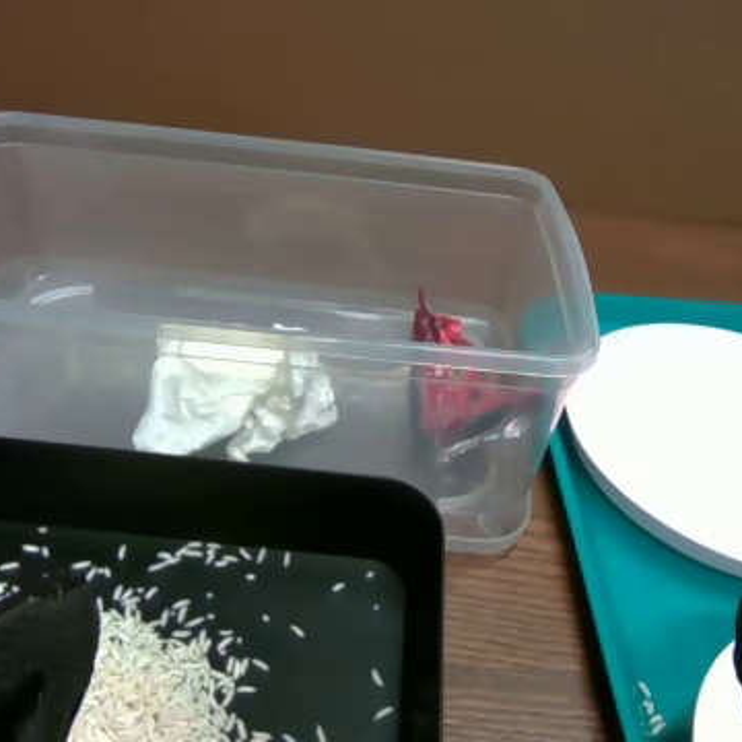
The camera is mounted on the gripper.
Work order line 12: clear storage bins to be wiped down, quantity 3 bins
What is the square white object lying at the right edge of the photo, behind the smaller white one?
It's round, not square.
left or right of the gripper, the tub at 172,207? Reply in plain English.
Left, I think.
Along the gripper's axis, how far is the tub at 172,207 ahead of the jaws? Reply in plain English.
12.6 in.
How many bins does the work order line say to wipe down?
3 bins
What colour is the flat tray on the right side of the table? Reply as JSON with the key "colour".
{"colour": "teal"}
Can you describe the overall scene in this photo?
Several containers sit on a wooden surface in front of a plain brown background. A clear plastic bin holds a crumpled white item and a crumpled red item, and a dark tray in front of it contains scattered pale grains that look like rice. To the right, a flat tray carries round white objects.
